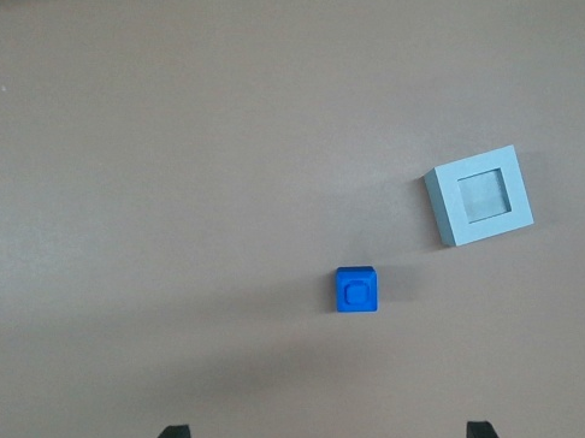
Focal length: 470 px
- If the goal is to get the light blue cube at x=478, y=195 nearer the photo's vertical midline, should I tap its right or left side?
- Right
- With y pointing up, when moving the mouse from the small bright-blue plastic block at x=355, y=289 to the light blue cube at x=478, y=195, is the vertical offset negative or positive?
- Positive
- To hold on to the light blue cube at x=478, y=195 with a single half-width crop, which side should I cut away, right or left?
- Left
